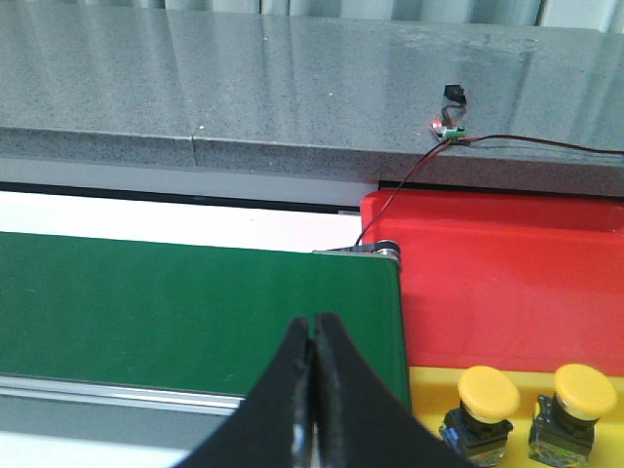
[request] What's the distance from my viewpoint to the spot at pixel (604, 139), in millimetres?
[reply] Maybe 574 millimetres.
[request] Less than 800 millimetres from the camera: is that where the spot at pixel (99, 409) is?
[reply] yes
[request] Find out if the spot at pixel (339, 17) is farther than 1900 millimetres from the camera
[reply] no
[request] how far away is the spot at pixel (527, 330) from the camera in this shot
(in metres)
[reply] About 0.451 metres from the camera.
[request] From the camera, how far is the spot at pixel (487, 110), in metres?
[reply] Roughly 0.639 metres.
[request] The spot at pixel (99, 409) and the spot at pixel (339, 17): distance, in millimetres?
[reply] Approximately 966 millimetres.
